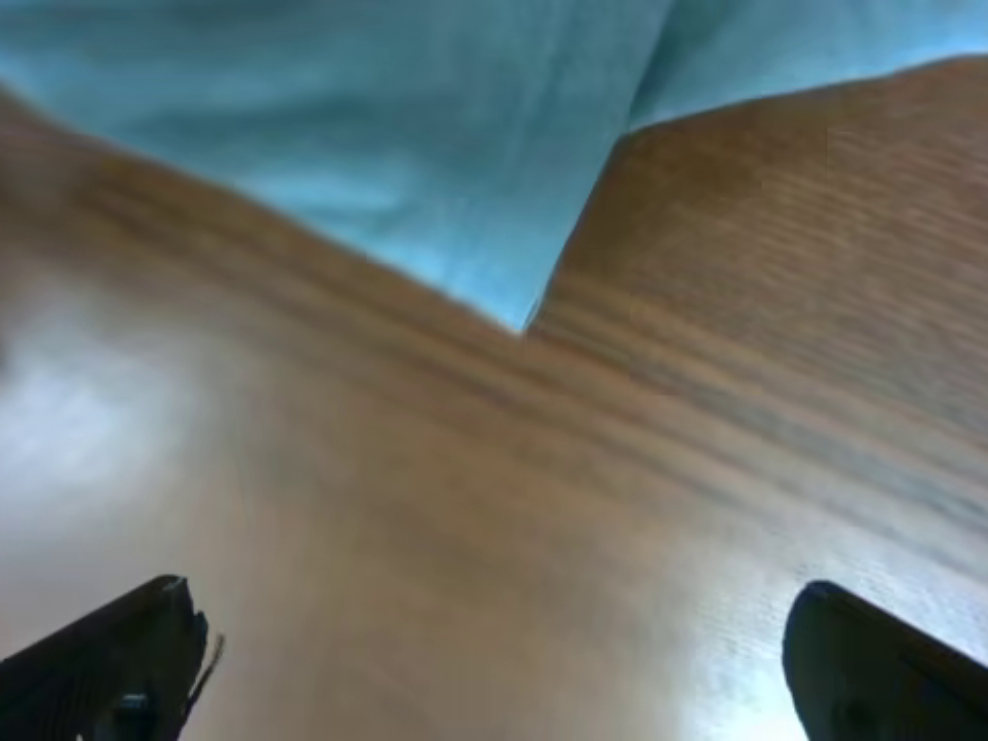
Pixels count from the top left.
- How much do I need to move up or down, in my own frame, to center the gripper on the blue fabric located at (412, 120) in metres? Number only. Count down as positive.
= -0.060
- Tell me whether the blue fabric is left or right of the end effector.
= left
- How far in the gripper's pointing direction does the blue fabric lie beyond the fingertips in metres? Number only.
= 0.084
